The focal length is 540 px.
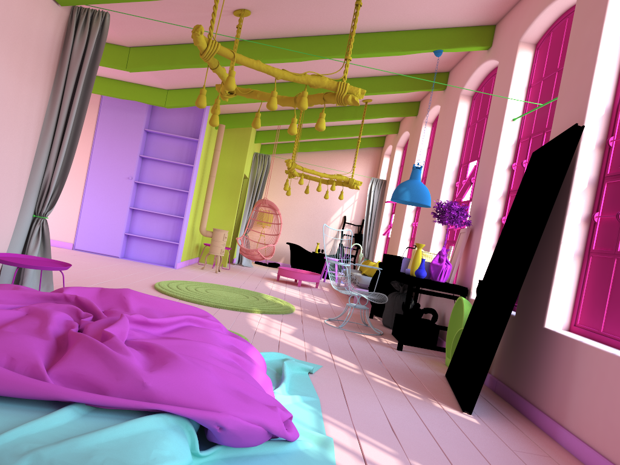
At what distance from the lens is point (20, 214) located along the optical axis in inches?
190

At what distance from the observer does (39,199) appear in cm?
499

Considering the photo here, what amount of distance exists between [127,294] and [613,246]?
3361 millimetres

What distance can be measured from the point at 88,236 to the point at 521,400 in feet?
25.5

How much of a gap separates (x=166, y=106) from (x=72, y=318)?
21.1ft

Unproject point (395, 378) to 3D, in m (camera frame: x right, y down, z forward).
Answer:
(0.72, 1.19, 4.57)

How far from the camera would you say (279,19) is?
6.15 m

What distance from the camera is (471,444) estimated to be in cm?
327

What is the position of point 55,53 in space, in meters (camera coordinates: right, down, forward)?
(-2.33, -1.70, 4.92)

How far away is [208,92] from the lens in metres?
8.74

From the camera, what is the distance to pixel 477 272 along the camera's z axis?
5.93 meters

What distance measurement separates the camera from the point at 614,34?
4.14m

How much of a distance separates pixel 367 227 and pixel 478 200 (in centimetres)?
708

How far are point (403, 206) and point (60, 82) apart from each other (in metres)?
7.02

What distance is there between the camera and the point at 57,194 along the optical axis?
199 inches

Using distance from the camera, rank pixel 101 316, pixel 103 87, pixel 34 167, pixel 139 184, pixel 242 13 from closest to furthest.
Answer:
1. pixel 101 316
2. pixel 34 167
3. pixel 242 13
4. pixel 103 87
5. pixel 139 184

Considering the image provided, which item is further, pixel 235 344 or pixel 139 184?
pixel 139 184

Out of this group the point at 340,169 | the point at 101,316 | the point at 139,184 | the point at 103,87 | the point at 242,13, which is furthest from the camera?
the point at 340,169

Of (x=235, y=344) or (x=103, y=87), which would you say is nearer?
(x=235, y=344)

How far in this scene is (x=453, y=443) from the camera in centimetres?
322

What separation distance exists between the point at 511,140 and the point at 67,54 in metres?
4.60

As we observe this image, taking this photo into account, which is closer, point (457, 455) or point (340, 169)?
point (457, 455)

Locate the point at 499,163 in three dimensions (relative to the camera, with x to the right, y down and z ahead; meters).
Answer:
(2.08, -0.83, 5.92)
